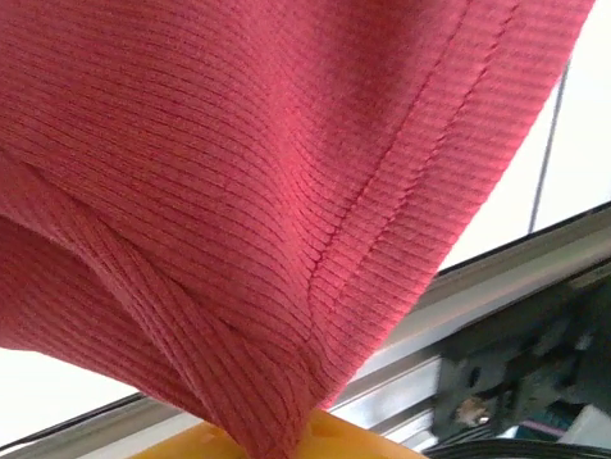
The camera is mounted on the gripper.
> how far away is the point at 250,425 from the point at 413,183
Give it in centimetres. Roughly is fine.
5 centimetres
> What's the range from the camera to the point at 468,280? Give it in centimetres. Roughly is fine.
20 centimetres
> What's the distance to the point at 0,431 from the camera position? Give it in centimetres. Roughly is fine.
11 centimetres
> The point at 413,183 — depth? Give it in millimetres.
92 millimetres
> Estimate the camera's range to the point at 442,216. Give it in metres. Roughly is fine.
0.09 metres
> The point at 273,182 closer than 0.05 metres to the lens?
no
